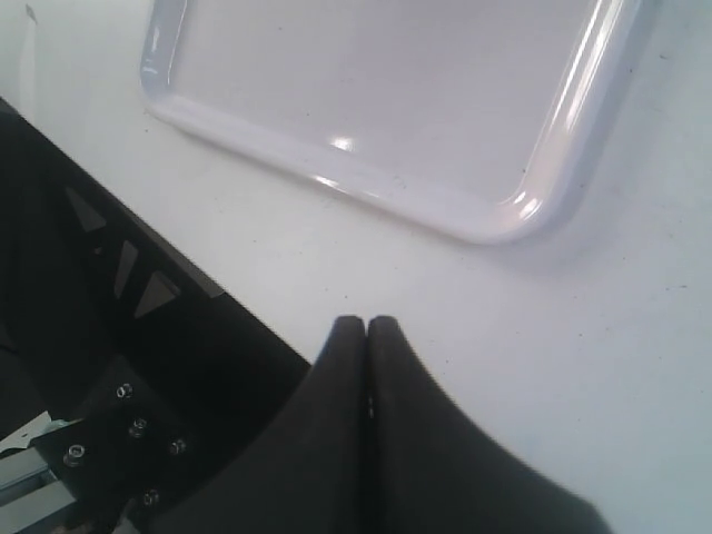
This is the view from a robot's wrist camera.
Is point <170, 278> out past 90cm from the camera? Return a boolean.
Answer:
false
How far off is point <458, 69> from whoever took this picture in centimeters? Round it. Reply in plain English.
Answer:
Close to 27cm.
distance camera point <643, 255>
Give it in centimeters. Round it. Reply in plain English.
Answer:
It's about 23cm away.
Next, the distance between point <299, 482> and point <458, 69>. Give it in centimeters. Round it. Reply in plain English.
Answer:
It comes to 24cm.
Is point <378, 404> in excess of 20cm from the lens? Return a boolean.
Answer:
false
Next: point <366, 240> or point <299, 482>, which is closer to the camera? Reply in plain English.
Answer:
Point <299, 482>, by the look of it.
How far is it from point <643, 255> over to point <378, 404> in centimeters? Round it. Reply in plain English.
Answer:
19cm
